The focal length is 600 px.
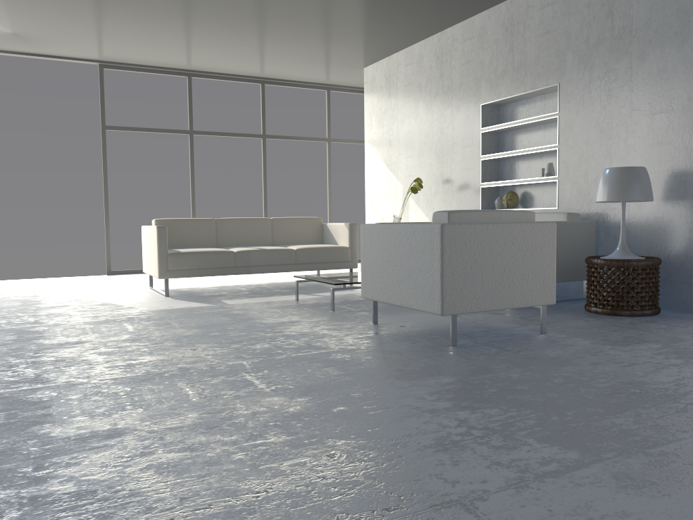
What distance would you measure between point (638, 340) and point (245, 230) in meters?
3.86

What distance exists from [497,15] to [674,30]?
1.77 meters

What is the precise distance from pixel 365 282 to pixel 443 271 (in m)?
0.75

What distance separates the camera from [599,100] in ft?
14.4

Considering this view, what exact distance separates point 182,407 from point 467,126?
4.47m

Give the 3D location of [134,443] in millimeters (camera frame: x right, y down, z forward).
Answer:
(-592, 513, 1675)

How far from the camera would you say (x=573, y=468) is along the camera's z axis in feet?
4.82

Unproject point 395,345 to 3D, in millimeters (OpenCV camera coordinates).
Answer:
(240, 419, 2940)

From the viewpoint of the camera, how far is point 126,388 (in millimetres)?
2231

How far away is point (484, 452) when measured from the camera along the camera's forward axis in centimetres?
158

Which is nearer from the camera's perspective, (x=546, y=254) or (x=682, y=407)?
(x=682, y=407)

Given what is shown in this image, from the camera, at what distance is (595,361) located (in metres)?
2.56

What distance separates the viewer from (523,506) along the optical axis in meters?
1.28

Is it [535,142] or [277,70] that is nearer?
[535,142]

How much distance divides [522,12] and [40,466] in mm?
4919

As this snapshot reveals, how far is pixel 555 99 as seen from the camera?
5041mm

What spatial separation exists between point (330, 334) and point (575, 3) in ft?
10.7

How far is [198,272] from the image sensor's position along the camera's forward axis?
16.8 feet

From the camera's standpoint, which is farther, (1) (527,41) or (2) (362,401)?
(1) (527,41)

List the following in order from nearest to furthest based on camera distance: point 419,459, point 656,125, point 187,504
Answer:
1. point 187,504
2. point 419,459
3. point 656,125

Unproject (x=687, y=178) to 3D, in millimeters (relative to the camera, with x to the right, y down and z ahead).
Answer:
(2179, -521, 3831)

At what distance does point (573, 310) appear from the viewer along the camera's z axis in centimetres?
398

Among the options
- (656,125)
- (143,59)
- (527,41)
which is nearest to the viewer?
(656,125)
